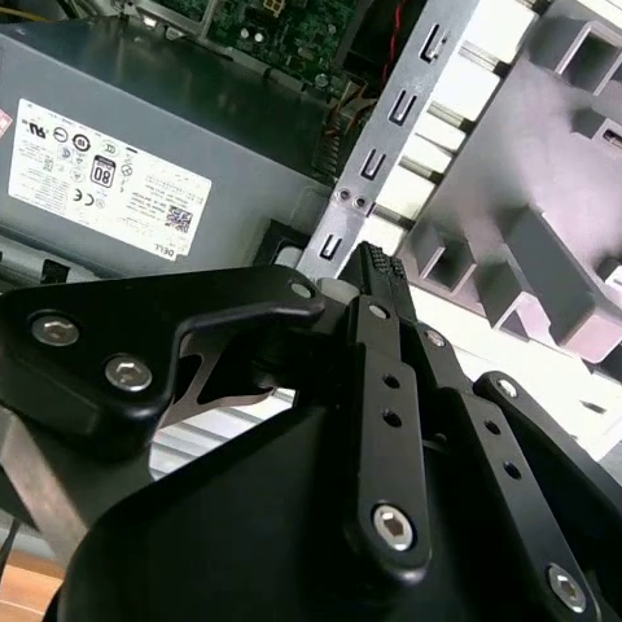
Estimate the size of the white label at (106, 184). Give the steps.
Actual size ~ 7.7 cm
Edges: (14, 147), (198, 222)
Size in the image = sqrt((198 - 14)**2 + (222 - 147)**2) = 199 px
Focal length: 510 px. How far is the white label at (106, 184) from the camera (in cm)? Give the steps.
Distance from the camera = focal length * actual size / size in the image = 510 * 7.7 / 199 = 19.7 cm
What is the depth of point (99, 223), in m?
0.219
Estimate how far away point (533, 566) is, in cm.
6.5
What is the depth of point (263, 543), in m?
0.062
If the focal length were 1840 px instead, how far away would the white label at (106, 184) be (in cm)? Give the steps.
Distance from the camera = focal length * actual size / size in the image = 1840 * 7.7 / 199 = 71.2 cm
